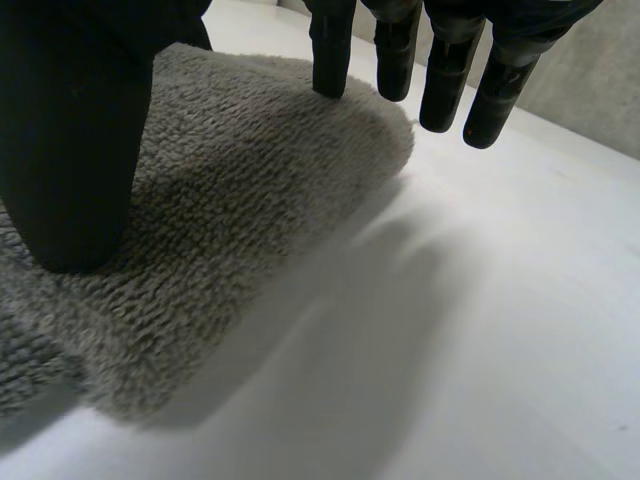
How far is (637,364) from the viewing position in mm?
337
